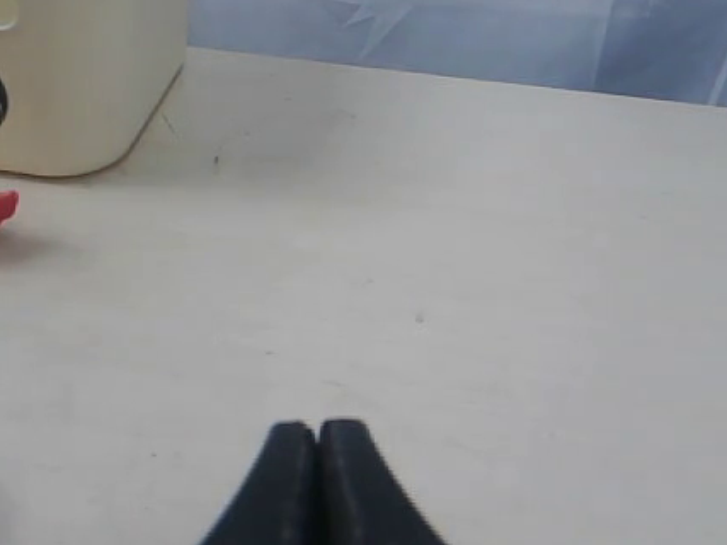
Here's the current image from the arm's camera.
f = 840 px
Query: depth from camera for point (397, 346)
Result: about 40.2 centimetres
Query: depth from camera for point (349, 28)
Result: about 78.2 centimetres
Query: depth from camera for point (465, 41)
Result: about 78.0 centimetres
